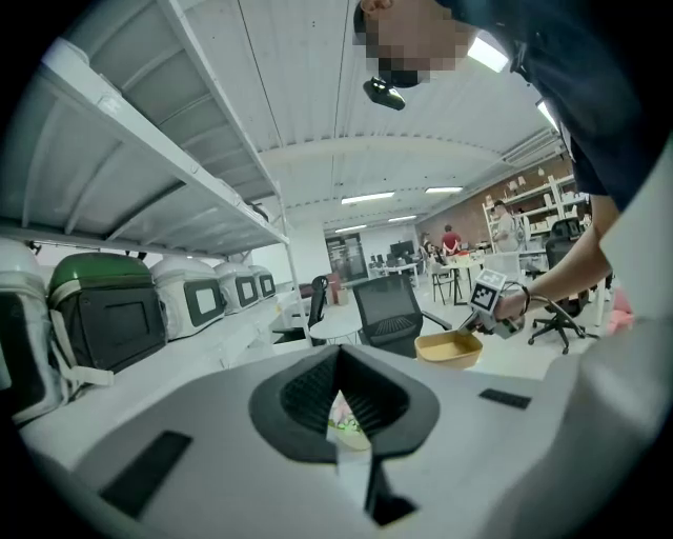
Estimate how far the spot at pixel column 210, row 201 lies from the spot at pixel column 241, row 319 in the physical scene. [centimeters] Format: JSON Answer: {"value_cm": 40.3}
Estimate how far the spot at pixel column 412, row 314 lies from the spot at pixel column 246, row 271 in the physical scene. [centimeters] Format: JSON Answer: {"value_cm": 119.4}
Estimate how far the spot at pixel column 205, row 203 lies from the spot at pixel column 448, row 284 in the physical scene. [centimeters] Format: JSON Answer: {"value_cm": 468.6}
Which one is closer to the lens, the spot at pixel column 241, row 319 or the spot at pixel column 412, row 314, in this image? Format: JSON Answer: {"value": "spot at pixel column 241, row 319"}
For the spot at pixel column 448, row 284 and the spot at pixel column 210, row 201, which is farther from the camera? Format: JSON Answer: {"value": "spot at pixel column 448, row 284"}
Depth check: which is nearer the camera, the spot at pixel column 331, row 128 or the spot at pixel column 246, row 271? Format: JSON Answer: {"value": "spot at pixel column 246, row 271"}
